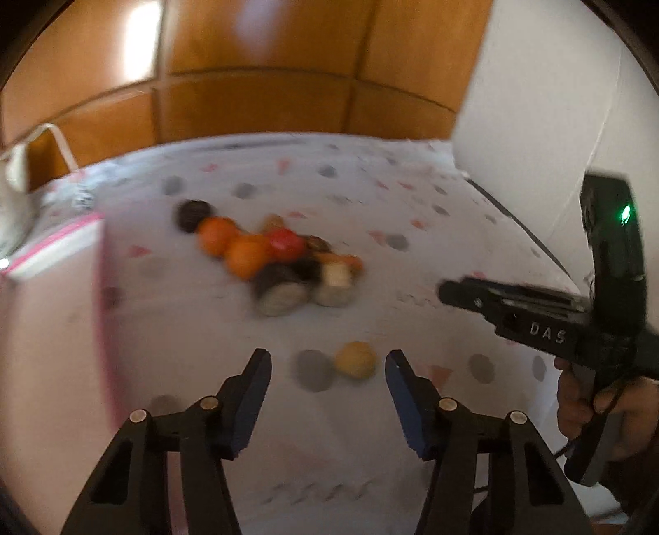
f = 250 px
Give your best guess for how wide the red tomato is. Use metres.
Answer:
The red tomato: about 0.024 m.
